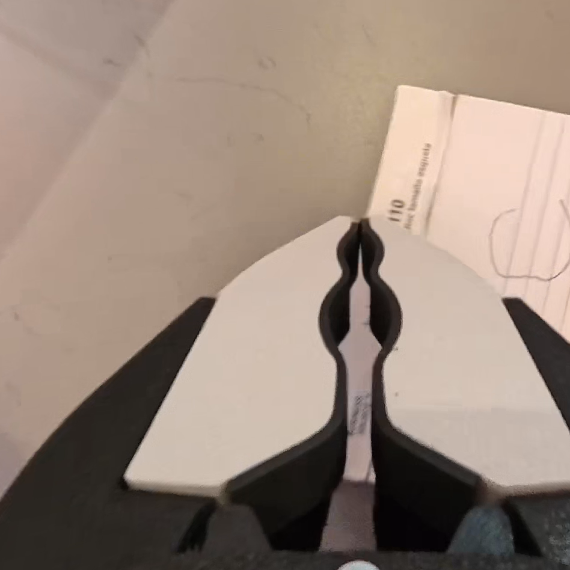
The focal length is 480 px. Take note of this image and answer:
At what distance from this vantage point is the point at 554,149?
140 millimetres

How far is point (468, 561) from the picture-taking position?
5.1 cm

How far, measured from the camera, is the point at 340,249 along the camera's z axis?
0.360ft

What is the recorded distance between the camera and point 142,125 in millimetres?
180

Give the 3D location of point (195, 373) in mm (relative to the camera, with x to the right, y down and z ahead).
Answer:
(-13, 14, 83)

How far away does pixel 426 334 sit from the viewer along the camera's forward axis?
0.08 meters

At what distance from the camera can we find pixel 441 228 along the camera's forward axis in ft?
0.49

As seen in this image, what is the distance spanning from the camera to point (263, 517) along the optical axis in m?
0.07

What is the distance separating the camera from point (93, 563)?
6.2cm

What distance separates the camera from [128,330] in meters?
0.18
